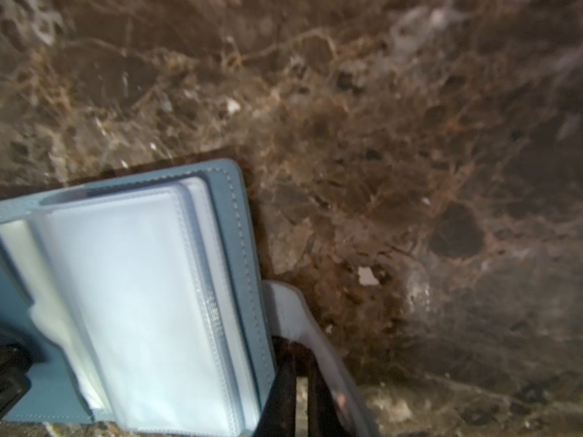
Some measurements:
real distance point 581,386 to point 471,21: 114 millimeters
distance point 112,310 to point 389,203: 109 millimeters
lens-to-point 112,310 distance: 97 millimeters
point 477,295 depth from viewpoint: 78 millimeters
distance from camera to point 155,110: 84 millimeters
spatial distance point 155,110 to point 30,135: 52 millimeters
